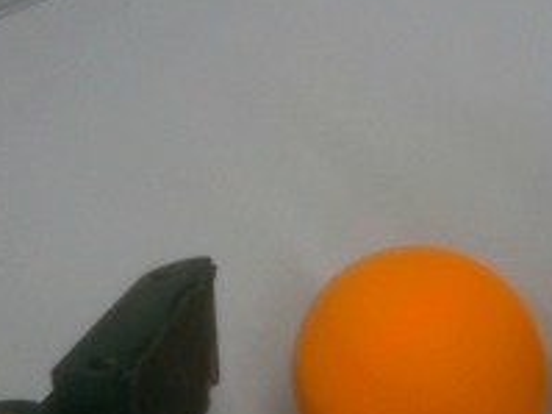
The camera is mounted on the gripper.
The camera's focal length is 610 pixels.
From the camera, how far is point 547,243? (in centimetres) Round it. 13 cm
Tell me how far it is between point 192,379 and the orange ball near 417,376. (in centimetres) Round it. 3 cm
